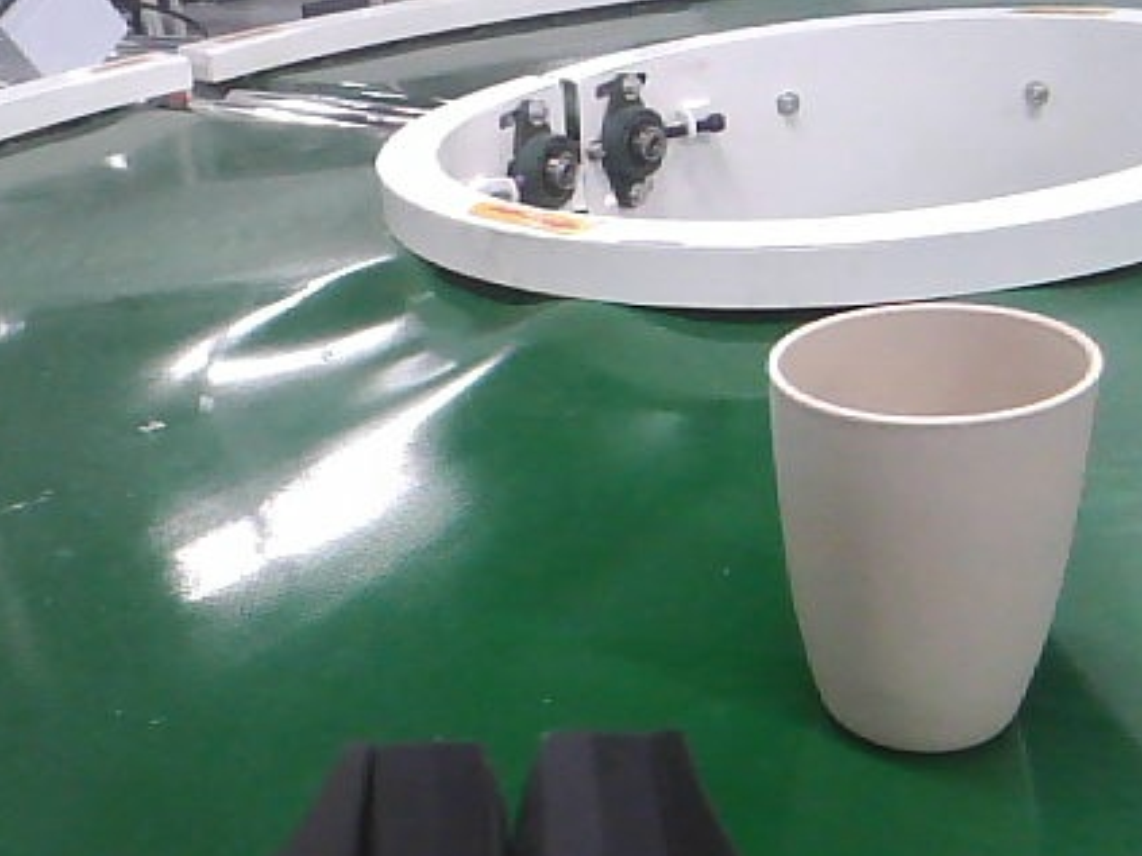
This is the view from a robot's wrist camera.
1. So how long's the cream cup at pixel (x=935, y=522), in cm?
~11.7 cm
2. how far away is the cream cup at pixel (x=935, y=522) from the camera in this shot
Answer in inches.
~12.2 in
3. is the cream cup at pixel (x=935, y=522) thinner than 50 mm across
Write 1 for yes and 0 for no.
0
